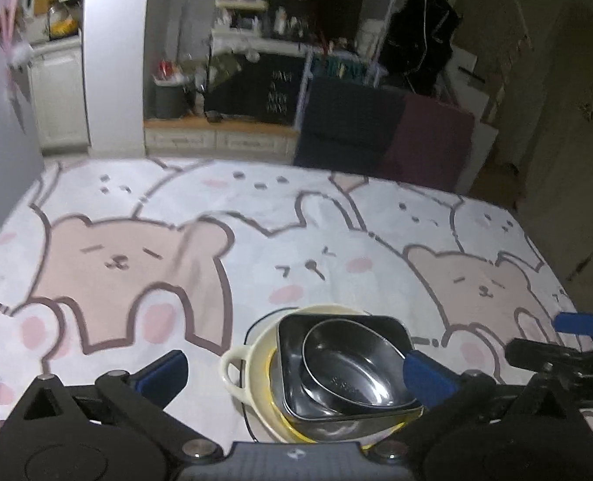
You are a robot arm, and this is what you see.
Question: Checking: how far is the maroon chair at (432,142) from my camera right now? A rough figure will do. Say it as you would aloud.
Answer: two hundred five centimetres

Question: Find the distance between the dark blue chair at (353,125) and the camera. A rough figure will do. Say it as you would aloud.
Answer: one hundred twenty-seven centimetres

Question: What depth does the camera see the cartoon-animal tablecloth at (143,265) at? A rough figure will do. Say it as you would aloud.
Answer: forty-three centimetres

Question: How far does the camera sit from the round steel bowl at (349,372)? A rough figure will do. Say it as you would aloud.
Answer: twenty-eight centimetres

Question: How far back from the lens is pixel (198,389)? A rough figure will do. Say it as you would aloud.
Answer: thirty-two centimetres

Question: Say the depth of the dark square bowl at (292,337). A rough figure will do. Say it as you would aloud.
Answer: twenty-eight centimetres

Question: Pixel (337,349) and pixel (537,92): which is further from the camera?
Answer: pixel (537,92)

